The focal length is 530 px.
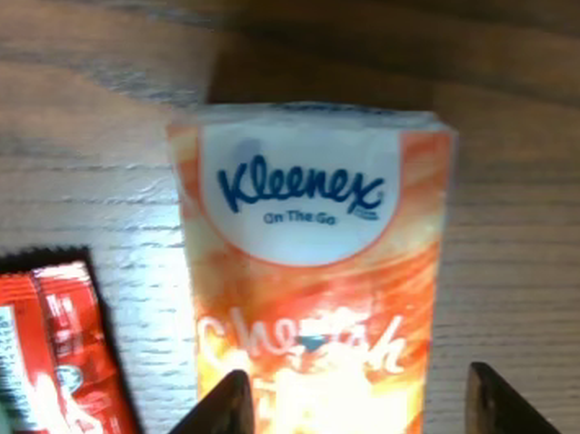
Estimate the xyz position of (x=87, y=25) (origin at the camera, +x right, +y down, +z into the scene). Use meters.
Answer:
(-0.041, -0.039, 0.113)

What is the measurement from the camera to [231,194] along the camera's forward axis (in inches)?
3.84

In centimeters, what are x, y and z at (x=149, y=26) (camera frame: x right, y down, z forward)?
(-2.8, -3.9, 11.3)

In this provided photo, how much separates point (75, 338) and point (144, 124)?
0.055 meters

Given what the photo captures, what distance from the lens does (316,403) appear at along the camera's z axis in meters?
0.111

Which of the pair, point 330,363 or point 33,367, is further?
point 33,367

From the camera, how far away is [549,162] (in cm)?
12.2

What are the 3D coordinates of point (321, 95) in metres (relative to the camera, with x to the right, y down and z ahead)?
(0.007, -0.027, 0.117)

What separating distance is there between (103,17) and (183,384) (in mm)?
92

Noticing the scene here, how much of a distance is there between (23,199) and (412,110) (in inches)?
3.54

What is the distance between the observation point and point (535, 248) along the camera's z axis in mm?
130

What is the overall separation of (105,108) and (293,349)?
0.065 m

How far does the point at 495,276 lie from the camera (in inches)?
5.23

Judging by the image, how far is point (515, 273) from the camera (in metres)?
0.132

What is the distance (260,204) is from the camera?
9.7cm

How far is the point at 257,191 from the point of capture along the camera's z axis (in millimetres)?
97

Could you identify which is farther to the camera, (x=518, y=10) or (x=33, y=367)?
(x=33, y=367)

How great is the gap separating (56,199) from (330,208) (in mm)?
68

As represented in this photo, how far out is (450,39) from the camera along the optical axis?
112mm

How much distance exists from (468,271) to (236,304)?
0.206 feet
